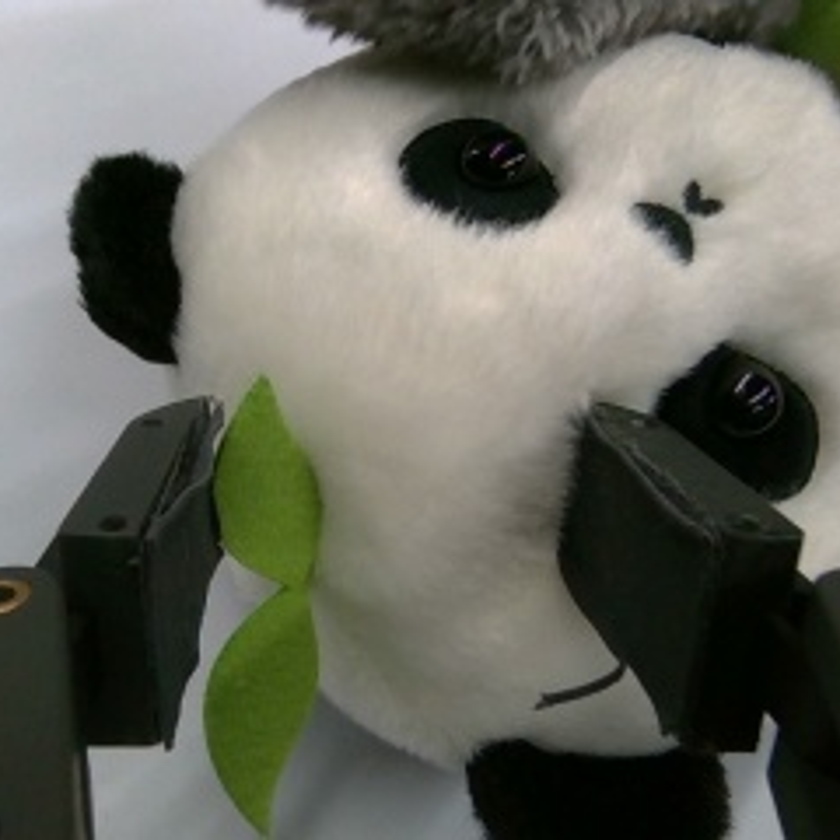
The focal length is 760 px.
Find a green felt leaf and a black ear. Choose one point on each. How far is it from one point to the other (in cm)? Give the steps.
Green felt leaf: at (267, 673), depth ≈ 10.2 cm
Black ear: at (120, 211), depth ≈ 11.0 cm
Offset in the image plane ≈ 6.8 cm
Depth offset = 11.0 − 10.2 = 0.8 cm
Total distance = √(offset in the image plane² + depth offset²) = √(6.8² + 0.8²) = 6.8 cm
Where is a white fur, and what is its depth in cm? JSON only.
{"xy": [442, 334], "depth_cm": 10.7}
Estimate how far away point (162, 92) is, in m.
0.276
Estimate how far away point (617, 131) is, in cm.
11.0
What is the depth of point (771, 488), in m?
0.098
